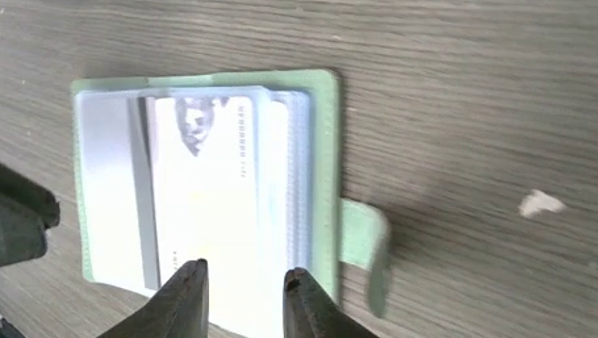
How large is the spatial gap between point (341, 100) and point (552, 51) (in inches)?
2.53

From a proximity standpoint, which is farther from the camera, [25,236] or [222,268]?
[222,268]

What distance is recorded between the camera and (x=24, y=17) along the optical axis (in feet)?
1.037

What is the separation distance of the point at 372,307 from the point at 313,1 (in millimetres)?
103

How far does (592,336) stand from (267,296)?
0.109 metres

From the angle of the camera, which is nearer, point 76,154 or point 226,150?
point 226,150

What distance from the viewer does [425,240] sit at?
0.576 feet

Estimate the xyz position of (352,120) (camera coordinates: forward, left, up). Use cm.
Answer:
(18.7, -1.7, 1.5)

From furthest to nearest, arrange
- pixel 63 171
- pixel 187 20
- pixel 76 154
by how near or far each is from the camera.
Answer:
1. pixel 63 171
2. pixel 76 154
3. pixel 187 20

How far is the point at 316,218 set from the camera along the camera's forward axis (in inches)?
7.70

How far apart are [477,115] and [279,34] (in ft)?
0.249

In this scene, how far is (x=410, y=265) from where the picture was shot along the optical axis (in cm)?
17.9

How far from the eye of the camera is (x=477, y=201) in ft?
0.538

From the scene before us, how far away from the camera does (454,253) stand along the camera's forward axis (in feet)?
0.557

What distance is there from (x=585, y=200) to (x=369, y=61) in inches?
2.86

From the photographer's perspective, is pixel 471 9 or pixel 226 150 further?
pixel 226 150

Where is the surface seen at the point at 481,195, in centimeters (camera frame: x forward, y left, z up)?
(16.3, -5.1, -0.8)

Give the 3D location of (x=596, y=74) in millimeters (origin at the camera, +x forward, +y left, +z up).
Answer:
(142, -70, 22)

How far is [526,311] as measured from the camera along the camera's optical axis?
15.8 centimetres

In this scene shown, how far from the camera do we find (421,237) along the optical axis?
17.6cm

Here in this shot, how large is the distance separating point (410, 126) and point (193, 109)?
8.5 cm

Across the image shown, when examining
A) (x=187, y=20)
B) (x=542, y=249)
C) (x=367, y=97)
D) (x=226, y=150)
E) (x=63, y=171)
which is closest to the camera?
(x=542, y=249)

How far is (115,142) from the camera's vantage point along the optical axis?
252 mm
